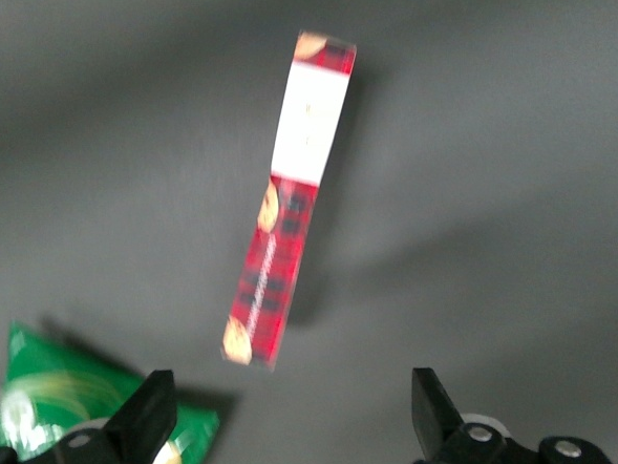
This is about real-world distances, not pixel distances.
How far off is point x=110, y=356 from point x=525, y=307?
about 367 millimeters

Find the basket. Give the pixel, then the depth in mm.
not found

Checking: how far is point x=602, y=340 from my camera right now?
about 336 millimeters

